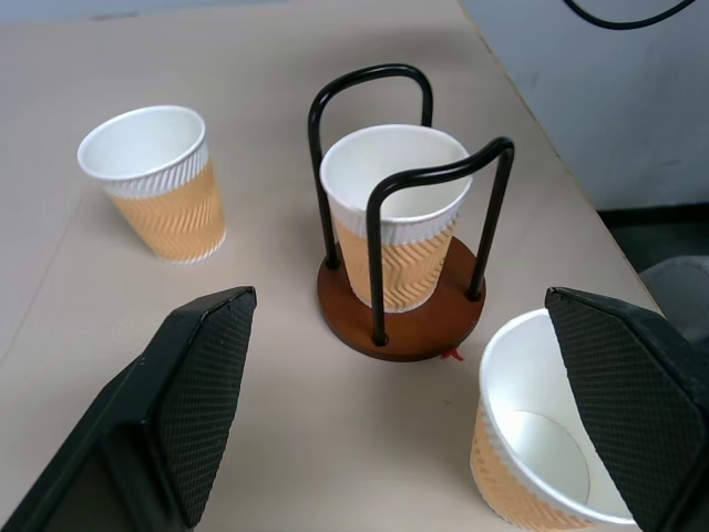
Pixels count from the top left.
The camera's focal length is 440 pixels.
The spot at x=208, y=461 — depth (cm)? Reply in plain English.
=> The camera sees the spot at x=208, y=461 at a depth of 7.6 cm.
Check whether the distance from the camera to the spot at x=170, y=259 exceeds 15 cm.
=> Yes.
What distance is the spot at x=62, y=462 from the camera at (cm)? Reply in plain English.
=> The distance from the camera to the spot at x=62, y=462 is 5.5 cm.
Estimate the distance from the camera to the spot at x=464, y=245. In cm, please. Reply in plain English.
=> The spot at x=464, y=245 sits 29.3 cm from the camera.
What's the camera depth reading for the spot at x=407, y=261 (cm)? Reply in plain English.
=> The spot at x=407, y=261 sits 21.5 cm from the camera.
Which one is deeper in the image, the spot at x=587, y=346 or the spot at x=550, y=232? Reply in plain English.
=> Given the spot at x=550, y=232 and the spot at x=587, y=346, the farther one from the lens is the spot at x=550, y=232.
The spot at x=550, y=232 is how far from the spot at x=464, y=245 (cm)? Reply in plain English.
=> Straight-line distance, the spot at x=464, y=245 to the spot at x=550, y=232: 6.5 cm.
